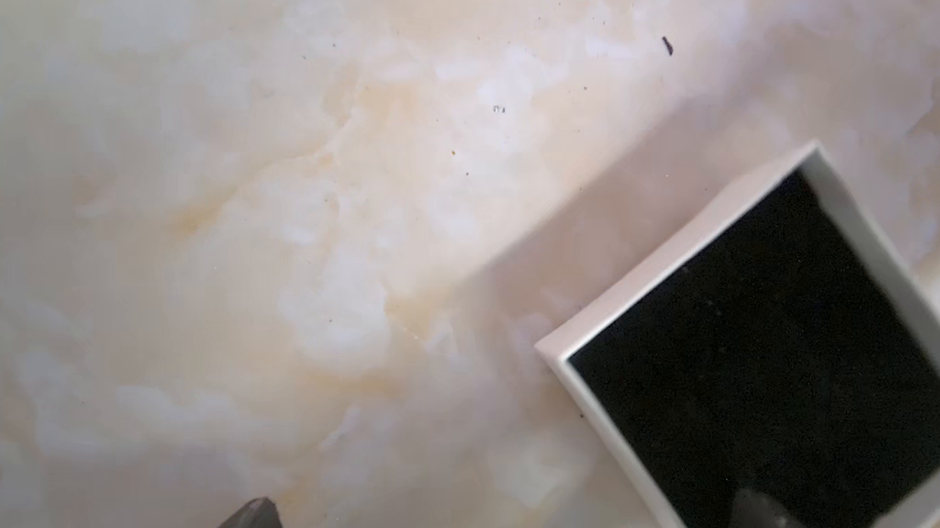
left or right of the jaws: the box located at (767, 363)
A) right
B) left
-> A)
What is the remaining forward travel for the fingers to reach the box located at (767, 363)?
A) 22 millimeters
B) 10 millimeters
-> A)
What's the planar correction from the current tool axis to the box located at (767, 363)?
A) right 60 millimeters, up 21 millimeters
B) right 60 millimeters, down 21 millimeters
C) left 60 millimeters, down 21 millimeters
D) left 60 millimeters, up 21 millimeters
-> A)
